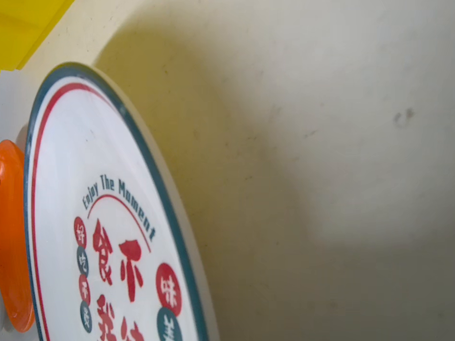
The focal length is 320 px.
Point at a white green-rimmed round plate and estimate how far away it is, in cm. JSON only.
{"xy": [125, 321], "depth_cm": 15.6}
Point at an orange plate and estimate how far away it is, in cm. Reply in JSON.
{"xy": [17, 279], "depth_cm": 30.0}
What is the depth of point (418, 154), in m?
0.069
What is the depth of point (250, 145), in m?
0.100
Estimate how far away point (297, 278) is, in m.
0.094
